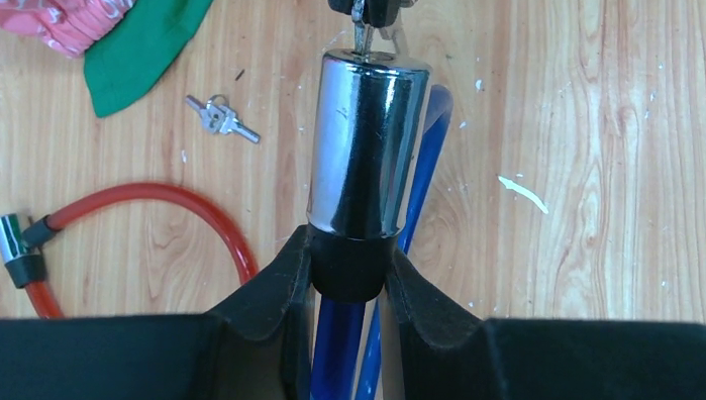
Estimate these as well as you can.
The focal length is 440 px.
Which is at less depth: point x=590, y=232 or point x=135, y=64? point x=590, y=232
how far point x=276, y=56 from point x=458, y=189
Use mm. roughly 158 mm
Would you say point x=458, y=189 or point x=427, y=292 is farther from the camera? point x=458, y=189
Estimate depth: point x=118, y=130. Use mm. roughly 350 mm
Estimate how far from the lens point x=258, y=232 is. Use mm. roughly 308 mm
Point x=276, y=56 closer than 100 mm to the lens? no
